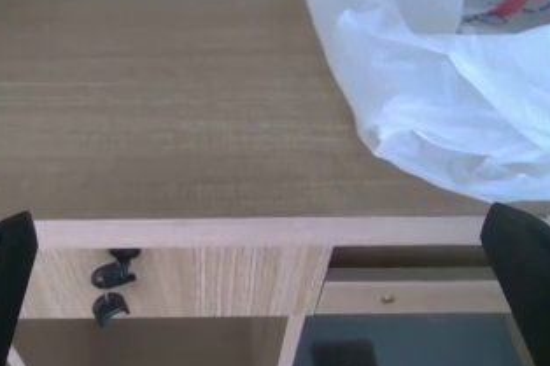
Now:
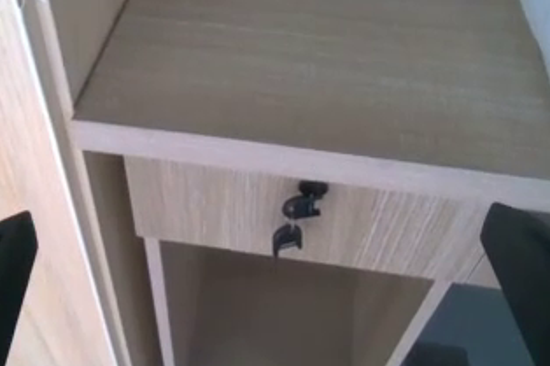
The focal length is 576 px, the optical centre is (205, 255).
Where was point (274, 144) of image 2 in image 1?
[59, 219]
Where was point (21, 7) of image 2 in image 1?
out of view
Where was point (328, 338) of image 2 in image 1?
[229, 359]
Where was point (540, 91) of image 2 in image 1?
[346, 114]
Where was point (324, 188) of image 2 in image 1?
[135, 252]
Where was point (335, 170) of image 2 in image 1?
[135, 236]
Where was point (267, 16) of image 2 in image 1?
[58, 65]
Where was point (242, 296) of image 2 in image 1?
[137, 330]
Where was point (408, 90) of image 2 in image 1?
[209, 131]
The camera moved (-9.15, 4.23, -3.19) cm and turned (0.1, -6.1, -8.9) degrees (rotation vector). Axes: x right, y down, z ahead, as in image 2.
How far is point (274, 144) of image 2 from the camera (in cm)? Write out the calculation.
In image 1: (59, 219)
Lens distortion: small
Corrected for the turn = (59, 219) rotated by (-0.1, 6.1, 8.9) degrees = (130, 204)
Parallax in x = 130 - 274 = -144 px
Pixels from centre = 130 - 205 = -75 px
Depth = (focal length × move right - pixels from centre × move ahead) / parallax = (576 × (-9.15) - (-75) × (-3.19)) / (-144) = (-5270.4 - 239.25) / (-144) = -5509.65 / (-144) = 38.3 cm
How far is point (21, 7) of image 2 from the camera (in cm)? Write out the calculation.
In image 1: out of view, so can't triangulate
Estimated depth ≈ 32.2 cm
